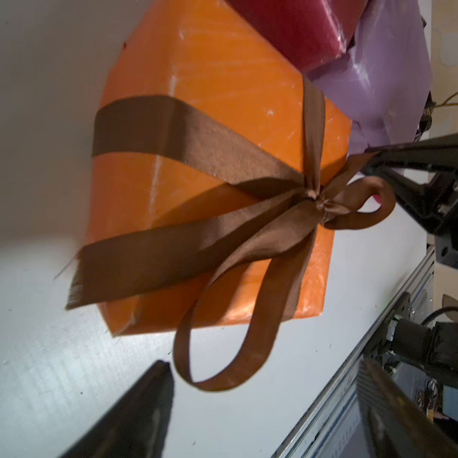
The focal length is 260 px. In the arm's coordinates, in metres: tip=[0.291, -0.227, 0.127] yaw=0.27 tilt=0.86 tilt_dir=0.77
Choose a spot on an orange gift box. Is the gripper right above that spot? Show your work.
Orange gift box: at (196, 56)
Spot straight below the gripper: (248, 361)
Offset right in the image ≈ -0.007 m
Offset up in the image ≈ 0.114 m
Image right, in the arm's axes = (cos(yaw), sin(yaw)) = (cos(0.27), sin(0.27)) = (0.964, 0.267)
Image up, in the arm's axes = (-sin(yaw), cos(yaw)) = (-0.267, 0.964)
Move = offset right × image right + offset up × image up = -0.007 × (0.964, 0.267) + 0.114 × (-0.267, 0.964) = (-0.037, 0.108) m
Goal = tip + move = (0.291, -0.227) + (-0.037, 0.108) = (0.254, -0.119) m
Distance to move = √((-0.037)² + 0.108²) = 0.114 m
Lined up (within 0.02 m)? 0.114 ≥ 0.02, so no
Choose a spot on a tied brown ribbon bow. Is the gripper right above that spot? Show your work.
Tied brown ribbon bow: at (135, 263)
Spot straight below the gripper: (248, 361)
Offset right in the image ≈ -0.033 m
Offset up in the image ≈ 0.039 m
Image right, in the arm's axes = (cos(yaw), sin(yaw)) = (cos(0.27), sin(0.27)) = (0.964, 0.267)
Image up, in the arm's axes = (-sin(yaw), cos(yaw)) = (-0.267, 0.964)
Move = offset right × image right + offset up × image up = -0.033 × (0.964, 0.267) + 0.039 × (-0.267, 0.964) = (-0.042, 0.029) m
Goal = tip + move = (0.291, -0.227) + (-0.042, 0.029) = (0.249, -0.198) m
Distance to move = √((-0.042)² + 0.029²) = 0.051 m
Lined up (within 0.02 m)? 0.051 ≥ 0.02, so no
